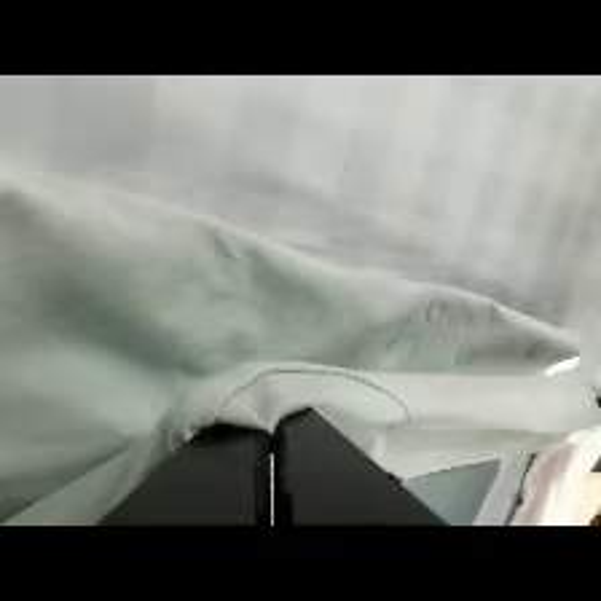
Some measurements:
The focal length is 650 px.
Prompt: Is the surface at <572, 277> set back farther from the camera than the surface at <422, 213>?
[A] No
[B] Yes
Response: [B]

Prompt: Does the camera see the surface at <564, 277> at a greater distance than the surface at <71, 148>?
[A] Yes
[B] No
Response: [A]

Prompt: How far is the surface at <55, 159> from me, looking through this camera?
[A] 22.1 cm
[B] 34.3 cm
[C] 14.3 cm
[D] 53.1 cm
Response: [A]

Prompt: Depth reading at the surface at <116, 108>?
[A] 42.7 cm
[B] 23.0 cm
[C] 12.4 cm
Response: [B]

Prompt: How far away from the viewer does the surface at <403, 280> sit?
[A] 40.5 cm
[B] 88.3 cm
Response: [A]

